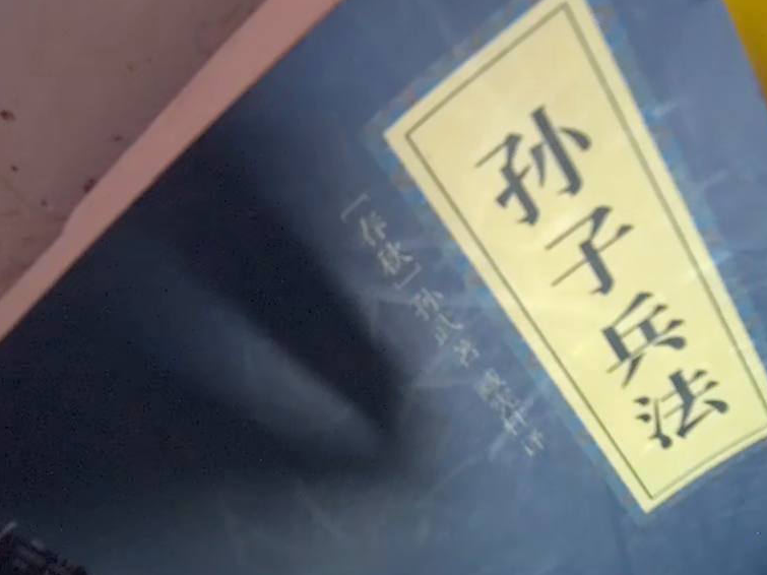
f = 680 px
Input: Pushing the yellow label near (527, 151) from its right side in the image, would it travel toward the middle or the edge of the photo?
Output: the middle
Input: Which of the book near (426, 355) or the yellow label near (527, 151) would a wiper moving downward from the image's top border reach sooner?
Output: the yellow label
